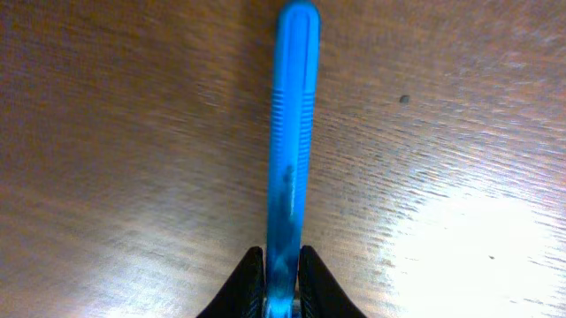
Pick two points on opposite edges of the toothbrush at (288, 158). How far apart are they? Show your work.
Physical size ≈ 1.1 cm
Opposite edges: (269, 158), (309, 160)
Size in the image = √((309 − 269)² + (160 − 158)²) = 40 px
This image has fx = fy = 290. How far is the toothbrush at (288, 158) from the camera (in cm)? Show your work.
Depth = focal length × physical size / size in the image = 290 × 1.1 / 40 = 8.0 cm
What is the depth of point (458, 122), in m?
0.083
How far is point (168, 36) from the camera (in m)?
0.075
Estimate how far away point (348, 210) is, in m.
0.097
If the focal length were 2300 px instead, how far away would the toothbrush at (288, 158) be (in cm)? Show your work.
Depth = focal length × physical size / size in the image = 2300 × 1.1 / 40 = 63.2 cm
